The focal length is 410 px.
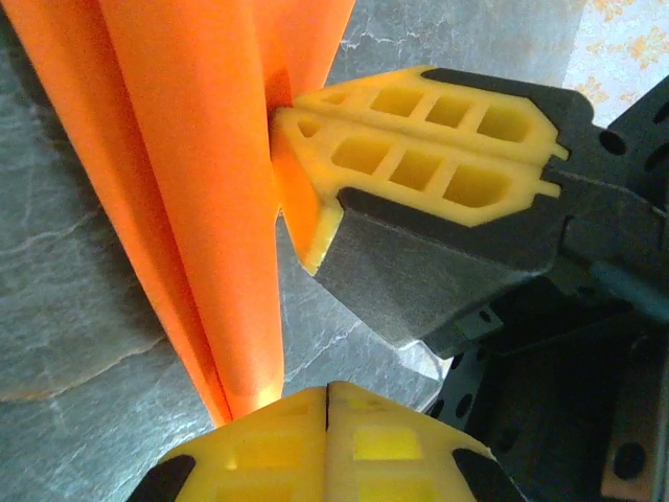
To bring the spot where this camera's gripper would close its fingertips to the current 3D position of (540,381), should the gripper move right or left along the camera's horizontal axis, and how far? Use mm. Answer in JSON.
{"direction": "right", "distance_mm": 42}

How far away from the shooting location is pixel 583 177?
76 mm

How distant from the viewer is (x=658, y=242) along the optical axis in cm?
6.9

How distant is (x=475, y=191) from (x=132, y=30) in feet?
0.212

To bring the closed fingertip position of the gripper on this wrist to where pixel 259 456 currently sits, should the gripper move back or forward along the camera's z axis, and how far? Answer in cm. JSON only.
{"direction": "back", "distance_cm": 2.1}

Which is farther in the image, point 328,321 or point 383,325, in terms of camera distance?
point 328,321

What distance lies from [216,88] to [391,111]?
0.051 meters

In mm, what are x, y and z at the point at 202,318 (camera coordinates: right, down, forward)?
(-28, 15, 90)

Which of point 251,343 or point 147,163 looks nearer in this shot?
point 147,163

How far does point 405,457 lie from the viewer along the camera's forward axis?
0.072 metres

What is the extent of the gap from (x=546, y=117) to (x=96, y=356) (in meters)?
0.104

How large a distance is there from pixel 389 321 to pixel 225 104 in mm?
64

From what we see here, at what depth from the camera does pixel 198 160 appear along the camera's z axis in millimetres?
67

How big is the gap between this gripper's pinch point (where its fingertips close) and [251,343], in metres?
0.024

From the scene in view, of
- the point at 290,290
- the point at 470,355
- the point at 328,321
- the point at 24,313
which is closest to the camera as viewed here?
the point at 24,313

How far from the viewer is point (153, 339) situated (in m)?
0.092

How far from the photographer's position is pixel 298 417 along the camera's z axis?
7.4cm

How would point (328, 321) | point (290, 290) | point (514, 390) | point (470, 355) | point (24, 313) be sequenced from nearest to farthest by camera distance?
point (24, 313) → point (514, 390) → point (470, 355) → point (290, 290) → point (328, 321)

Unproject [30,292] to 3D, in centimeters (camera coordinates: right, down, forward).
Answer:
(-5.0, 0.7, 6.8)

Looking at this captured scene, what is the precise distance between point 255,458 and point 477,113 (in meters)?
0.082

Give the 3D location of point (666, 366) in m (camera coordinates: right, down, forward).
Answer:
(0.055, 0.019, 0.066)

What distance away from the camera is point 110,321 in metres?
0.082

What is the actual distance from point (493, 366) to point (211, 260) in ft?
0.229

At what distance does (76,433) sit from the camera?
8.2cm

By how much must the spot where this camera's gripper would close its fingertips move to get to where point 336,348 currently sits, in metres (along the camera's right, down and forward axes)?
(0.002, 0.006, 0.081)

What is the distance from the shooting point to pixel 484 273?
0.070m

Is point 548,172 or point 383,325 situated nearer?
point 548,172
